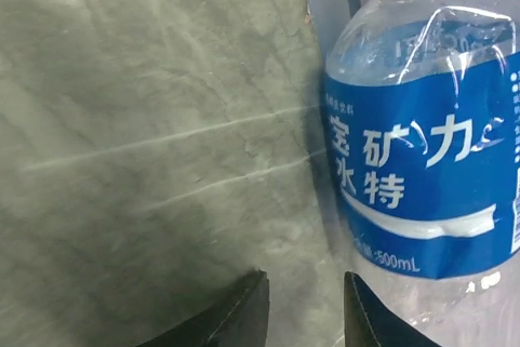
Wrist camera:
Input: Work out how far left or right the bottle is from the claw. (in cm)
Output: 3.5 cm right to line up with the bottle.
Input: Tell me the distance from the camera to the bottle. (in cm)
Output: That's 10.8 cm.
